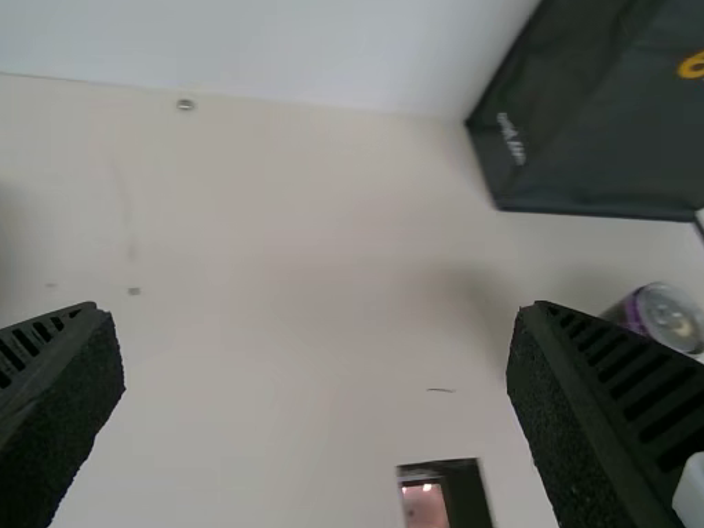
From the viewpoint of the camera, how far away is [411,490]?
1.285 feet

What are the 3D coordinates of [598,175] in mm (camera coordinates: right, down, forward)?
(254, -91, 552)

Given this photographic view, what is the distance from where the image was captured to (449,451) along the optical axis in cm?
41.5

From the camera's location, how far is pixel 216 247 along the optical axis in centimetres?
45.0

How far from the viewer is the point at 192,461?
36.0cm

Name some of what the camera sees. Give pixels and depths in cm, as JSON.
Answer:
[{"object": "can", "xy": [667, 317], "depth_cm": 33.5}]

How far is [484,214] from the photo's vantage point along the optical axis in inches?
21.98

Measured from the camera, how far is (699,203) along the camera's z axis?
0.632 m

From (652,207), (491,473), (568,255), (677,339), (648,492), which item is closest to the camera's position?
(648,492)

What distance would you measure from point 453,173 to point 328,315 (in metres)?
0.231

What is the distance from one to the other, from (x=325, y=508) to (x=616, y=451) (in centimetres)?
33.1

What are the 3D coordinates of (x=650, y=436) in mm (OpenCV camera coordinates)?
(44, 25, 78)

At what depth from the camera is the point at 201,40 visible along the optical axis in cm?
48.4

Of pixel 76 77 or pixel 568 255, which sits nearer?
pixel 76 77

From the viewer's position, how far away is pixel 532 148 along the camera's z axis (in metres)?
0.526

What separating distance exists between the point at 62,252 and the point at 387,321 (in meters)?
0.264

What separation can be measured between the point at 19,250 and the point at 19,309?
0.050 m

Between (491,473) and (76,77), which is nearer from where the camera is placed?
(491,473)
